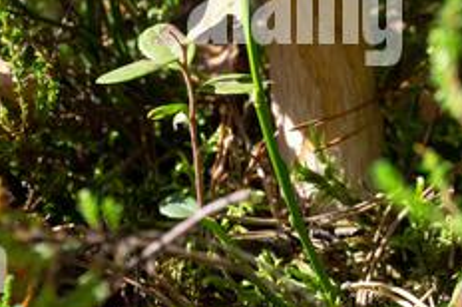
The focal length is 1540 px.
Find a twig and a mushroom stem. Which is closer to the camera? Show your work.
Twig: pixel (194, 222), depth ≈ 29.9 cm
Mushroom stem: pixel (325, 100), depth ≈ 44.6 cm
Depths: 29.9 < 44.6
Answer: twig
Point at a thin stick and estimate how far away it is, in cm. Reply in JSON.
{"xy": [269, 128], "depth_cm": 35.0}
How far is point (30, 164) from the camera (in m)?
0.429
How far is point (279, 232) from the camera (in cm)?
41.6
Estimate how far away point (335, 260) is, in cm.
41.9
